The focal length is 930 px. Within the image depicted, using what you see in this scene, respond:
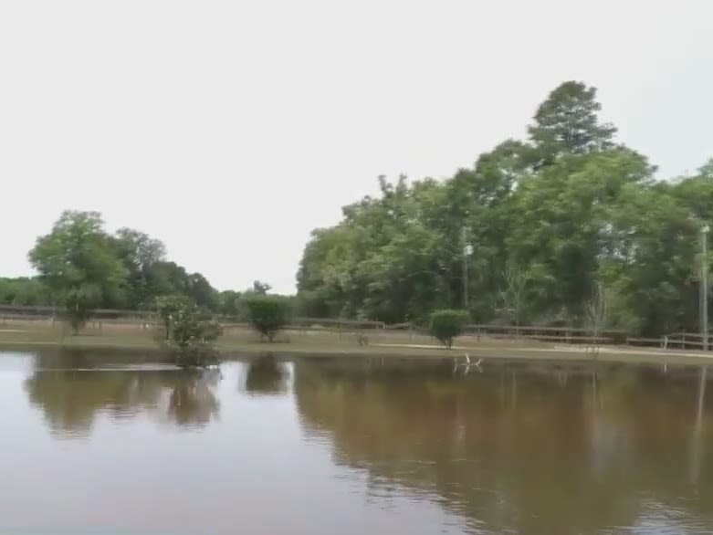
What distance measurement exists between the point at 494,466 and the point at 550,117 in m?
53.7

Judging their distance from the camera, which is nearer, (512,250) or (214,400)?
(214,400)

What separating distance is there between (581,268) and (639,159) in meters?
7.90

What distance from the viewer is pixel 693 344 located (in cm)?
4485

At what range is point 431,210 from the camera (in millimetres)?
57413

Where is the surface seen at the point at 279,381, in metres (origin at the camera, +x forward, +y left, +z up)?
(26.05, 2.15, -3.19)

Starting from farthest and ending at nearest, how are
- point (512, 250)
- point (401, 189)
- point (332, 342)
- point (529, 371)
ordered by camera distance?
point (401, 189), point (512, 250), point (332, 342), point (529, 371)

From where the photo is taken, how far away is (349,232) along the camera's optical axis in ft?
217

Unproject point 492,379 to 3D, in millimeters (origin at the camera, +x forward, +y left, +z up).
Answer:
(27856, -4068, -3345)

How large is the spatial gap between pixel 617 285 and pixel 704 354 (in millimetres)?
6962

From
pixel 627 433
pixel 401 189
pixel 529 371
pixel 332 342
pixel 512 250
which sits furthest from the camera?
pixel 401 189

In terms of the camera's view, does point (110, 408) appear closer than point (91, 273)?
Yes

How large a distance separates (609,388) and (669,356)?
1550cm

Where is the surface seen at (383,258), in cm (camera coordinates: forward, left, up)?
(5656, -167, 53)

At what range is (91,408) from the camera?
18.1m

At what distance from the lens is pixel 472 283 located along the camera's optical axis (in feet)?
185

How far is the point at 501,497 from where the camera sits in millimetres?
10915

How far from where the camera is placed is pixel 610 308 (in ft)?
163

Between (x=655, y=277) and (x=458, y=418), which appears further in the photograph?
(x=655, y=277)

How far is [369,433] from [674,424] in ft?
20.6

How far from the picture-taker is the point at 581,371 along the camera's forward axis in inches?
1274

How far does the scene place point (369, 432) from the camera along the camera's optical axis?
52.5 ft

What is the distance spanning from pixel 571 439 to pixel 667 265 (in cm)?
3246
